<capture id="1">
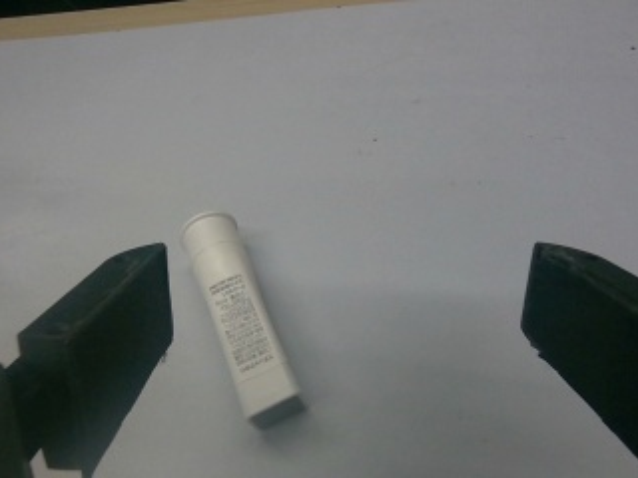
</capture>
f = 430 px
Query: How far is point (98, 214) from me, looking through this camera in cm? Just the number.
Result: 23.6
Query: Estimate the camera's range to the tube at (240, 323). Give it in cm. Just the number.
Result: 15.6
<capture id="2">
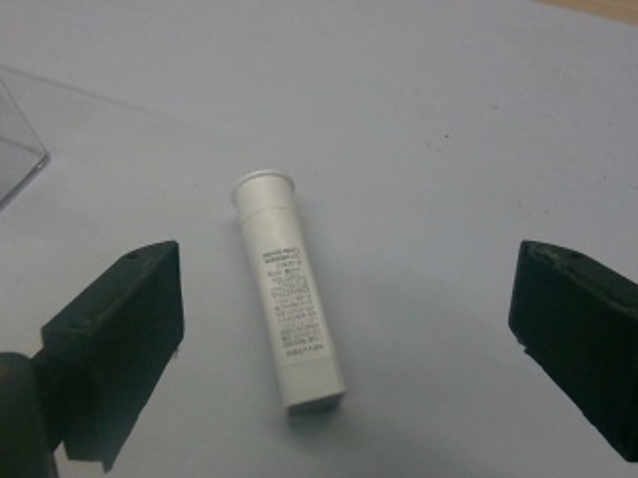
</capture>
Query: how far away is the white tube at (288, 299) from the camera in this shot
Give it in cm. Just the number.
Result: 14.5
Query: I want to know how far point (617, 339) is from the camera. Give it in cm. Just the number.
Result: 7.1
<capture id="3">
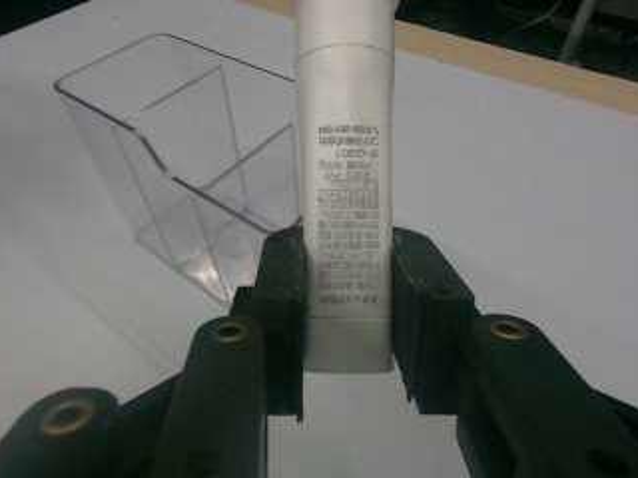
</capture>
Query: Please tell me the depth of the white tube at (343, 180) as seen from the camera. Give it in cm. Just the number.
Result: 7.7
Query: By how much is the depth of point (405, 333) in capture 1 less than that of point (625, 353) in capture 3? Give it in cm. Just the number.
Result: 3.6
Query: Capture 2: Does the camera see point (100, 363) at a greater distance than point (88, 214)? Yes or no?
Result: No
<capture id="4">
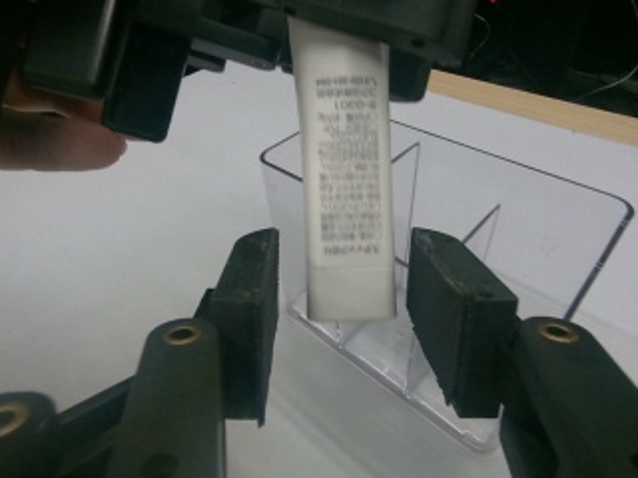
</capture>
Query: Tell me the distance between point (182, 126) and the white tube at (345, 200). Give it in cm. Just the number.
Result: 38.7
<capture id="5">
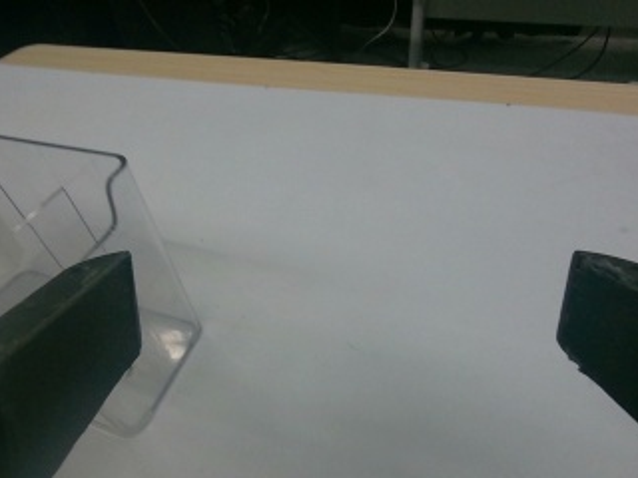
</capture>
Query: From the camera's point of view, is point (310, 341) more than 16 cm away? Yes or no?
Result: Yes
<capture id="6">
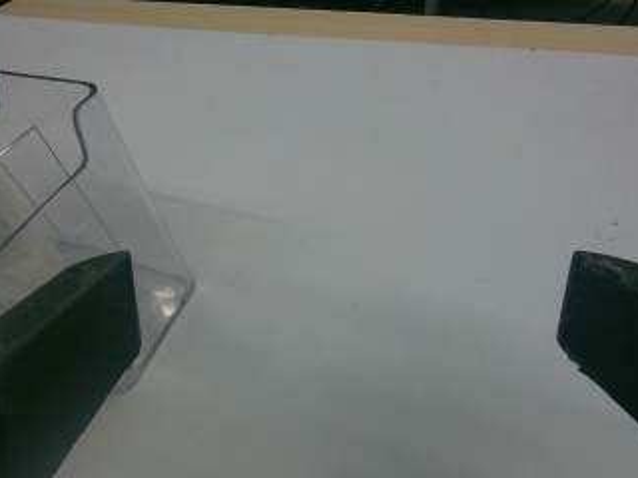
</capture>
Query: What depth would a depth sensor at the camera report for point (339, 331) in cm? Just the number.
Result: 17.8
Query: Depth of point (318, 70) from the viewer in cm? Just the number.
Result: 31.3
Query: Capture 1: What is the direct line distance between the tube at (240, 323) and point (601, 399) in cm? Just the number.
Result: 11.1
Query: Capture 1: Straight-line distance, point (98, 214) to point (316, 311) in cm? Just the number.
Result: 14.0
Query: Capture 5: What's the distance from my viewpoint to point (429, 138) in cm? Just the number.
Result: 30.9
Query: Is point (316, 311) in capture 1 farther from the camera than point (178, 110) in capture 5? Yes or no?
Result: No
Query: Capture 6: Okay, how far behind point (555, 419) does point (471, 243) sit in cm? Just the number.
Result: 5.1
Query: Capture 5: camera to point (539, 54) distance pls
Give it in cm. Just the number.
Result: 176.4
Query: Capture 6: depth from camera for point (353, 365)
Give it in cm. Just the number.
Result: 16.8
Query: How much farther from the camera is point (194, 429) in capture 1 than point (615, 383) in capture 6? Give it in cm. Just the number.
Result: 8.1
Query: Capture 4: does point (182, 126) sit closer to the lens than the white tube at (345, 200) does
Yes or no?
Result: No
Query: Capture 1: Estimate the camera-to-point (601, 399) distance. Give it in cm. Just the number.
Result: 7.7
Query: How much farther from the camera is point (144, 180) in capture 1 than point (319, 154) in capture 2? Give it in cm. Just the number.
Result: 3.5
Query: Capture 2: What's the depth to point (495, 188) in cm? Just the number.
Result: 20.7
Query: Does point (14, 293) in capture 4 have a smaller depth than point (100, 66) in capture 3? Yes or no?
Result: No
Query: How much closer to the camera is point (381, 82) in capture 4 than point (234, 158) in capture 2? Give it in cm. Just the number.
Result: 13.1
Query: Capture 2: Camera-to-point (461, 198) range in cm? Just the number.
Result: 20.3
